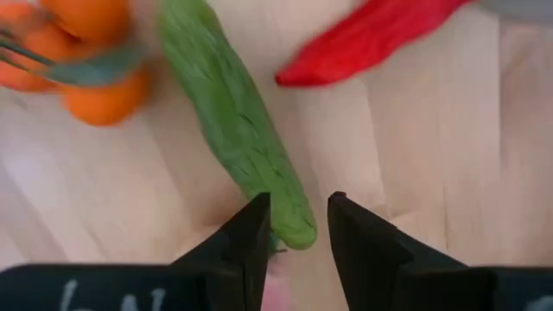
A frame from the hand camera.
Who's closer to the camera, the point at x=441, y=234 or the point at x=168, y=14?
point at x=168, y=14
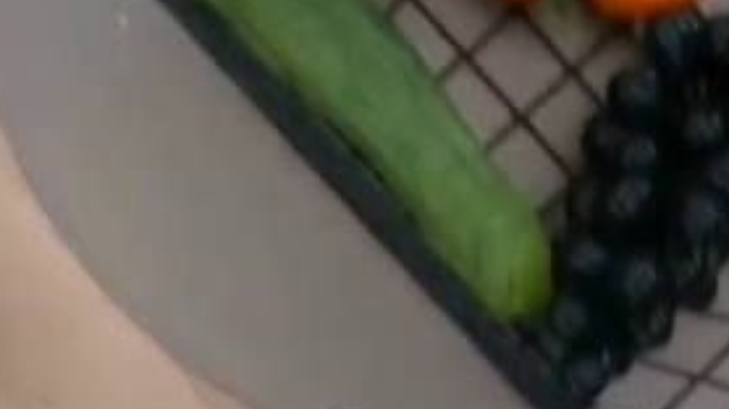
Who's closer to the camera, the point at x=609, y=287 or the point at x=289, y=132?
point at x=609, y=287
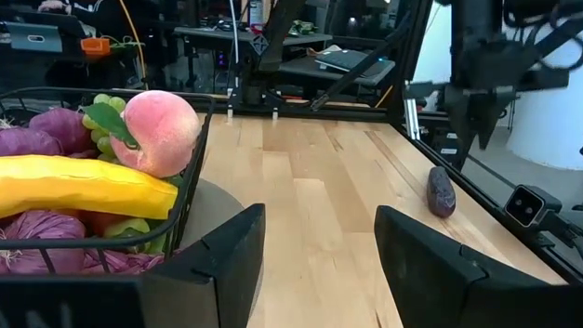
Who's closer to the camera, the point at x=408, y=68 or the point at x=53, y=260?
point at x=53, y=260
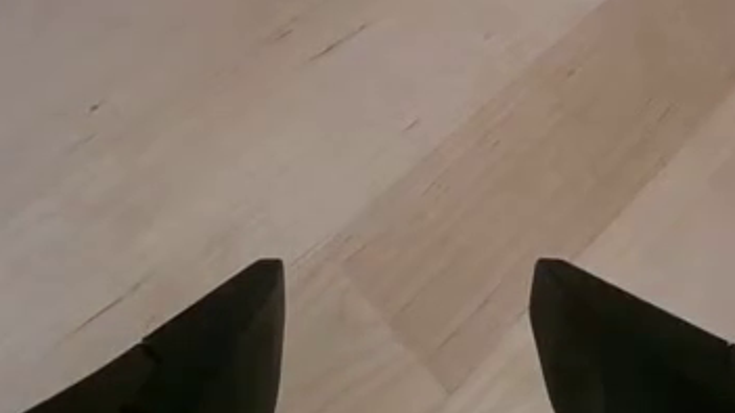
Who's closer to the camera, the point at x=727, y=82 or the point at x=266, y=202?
point at x=266, y=202
